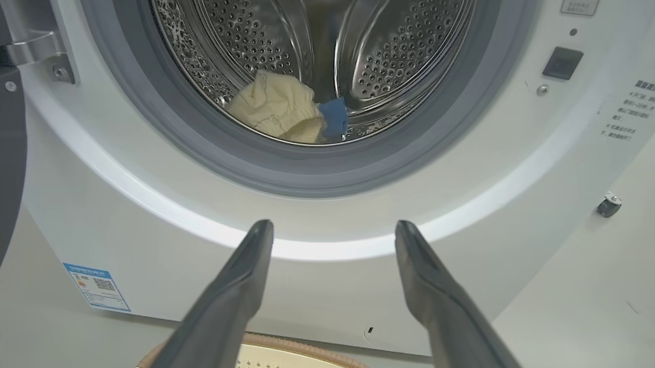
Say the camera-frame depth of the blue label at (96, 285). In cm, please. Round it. 43
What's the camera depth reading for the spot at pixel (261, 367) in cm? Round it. 39
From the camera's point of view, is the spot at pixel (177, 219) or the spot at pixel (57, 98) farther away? spot at pixel (177, 219)
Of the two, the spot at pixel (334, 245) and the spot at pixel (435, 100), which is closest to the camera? spot at pixel (435, 100)
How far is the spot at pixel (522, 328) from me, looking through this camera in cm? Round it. 57
